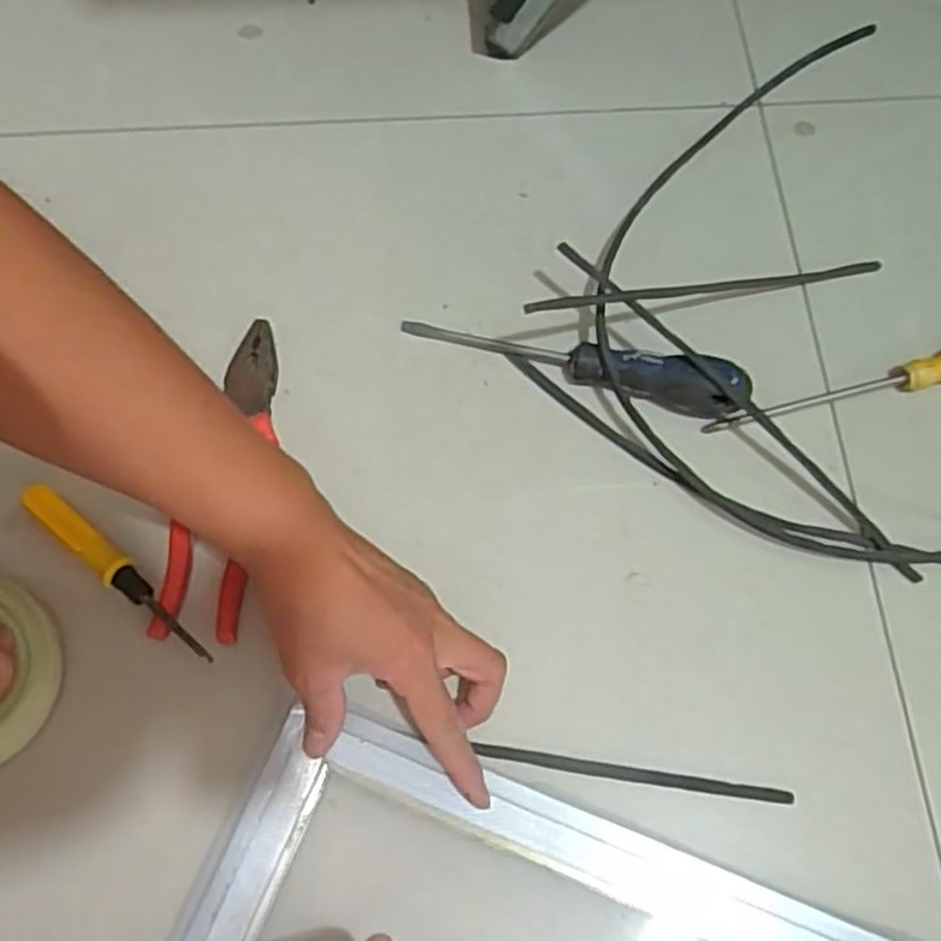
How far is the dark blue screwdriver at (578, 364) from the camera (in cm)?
47.8
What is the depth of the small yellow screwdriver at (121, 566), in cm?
43.4
